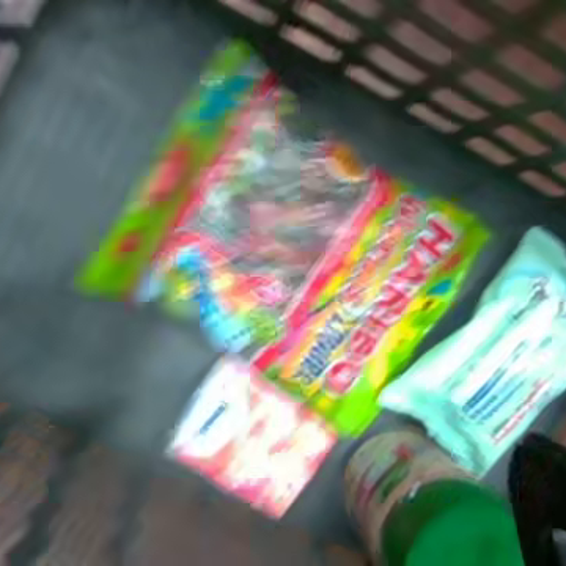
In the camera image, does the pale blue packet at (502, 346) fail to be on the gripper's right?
No

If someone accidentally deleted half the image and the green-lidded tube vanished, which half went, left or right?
Right

